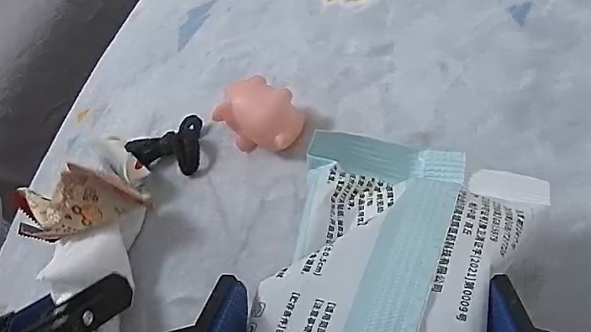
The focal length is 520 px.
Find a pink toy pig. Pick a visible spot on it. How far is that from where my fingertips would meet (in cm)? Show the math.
Where the fingertips would meet: at (366, 313), depth ≈ 12.9 cm
Pink toy pig: at (259, 111), depth ≈ 24.4 cm
Forward = object depth − fingertip depth = 24.4 − 12.9 = 11.5 cm
Right of the fingertips ≈ -5.1 cm
Down from the fingertips ≈ -6.5 cm
Straight-line distance = √(forward² + right² + down²) = √(11.5² + (-5.1)² + (-6.5)²) = 14.2 cm
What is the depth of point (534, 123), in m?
0.208
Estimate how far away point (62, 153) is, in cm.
36.9
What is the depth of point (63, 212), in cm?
24.9
